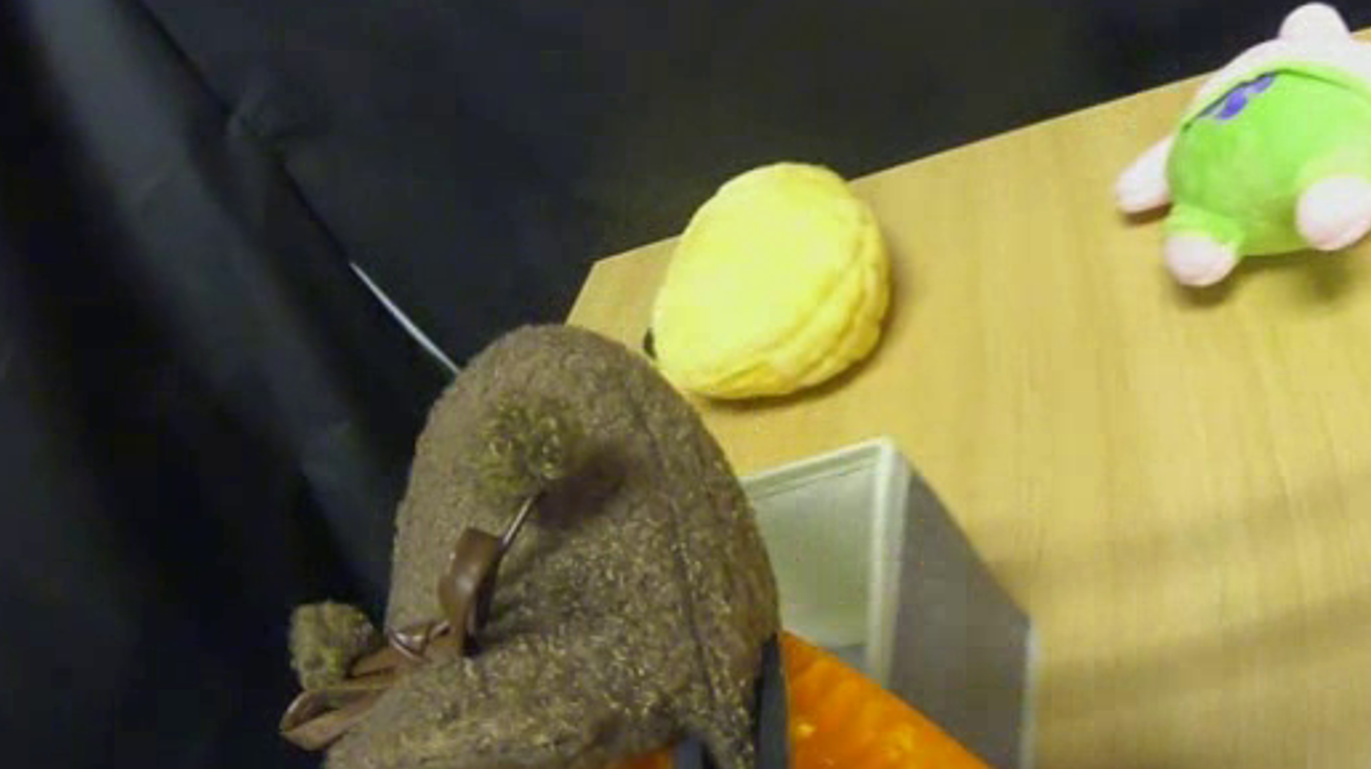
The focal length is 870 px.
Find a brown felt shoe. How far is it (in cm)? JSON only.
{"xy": [581, 589], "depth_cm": 12.6}
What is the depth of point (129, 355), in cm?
70.2
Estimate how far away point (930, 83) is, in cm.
68.8
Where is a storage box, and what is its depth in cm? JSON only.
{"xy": [914, 576], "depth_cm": 23.2}
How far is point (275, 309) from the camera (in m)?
0.809
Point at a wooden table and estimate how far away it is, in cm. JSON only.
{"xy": [1327, 536], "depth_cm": 29.5}
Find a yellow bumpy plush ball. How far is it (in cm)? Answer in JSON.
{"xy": [768, 280], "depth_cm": 49.9}
